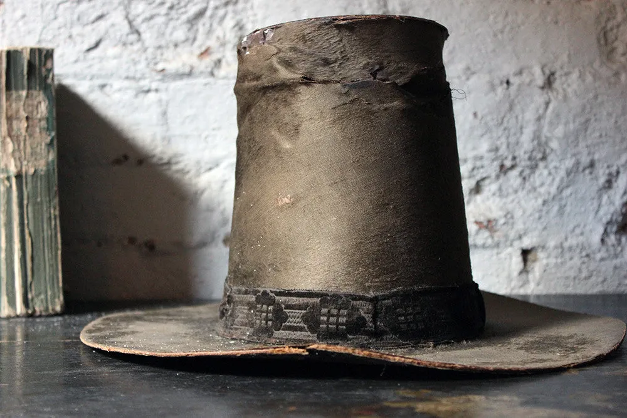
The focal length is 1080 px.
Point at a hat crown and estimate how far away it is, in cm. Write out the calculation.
Position in the image: (347, 164)
Edges: (345, 16), (347, 309)
Apparent span = √((347 - 345)² + (309 - 16)²) = 293 px
True span ≈ 20.7 cm
Distance = focal length × true span / apparent span = 1080 × 20.7 / 293 = 76.3 cm
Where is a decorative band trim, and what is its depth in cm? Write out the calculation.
Position in the image: (353, 316)
Edges: (220, 316), (483, 316)
Apparent span = 483 - 220 = 263 px
True span ≈ 18.3 cm
Distance = focal length × true span / apparent span = 1080 × 18.3 / 263 = 75.1 cm
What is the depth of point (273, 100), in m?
0.783
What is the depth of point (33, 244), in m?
1.023
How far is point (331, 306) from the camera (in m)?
0.738
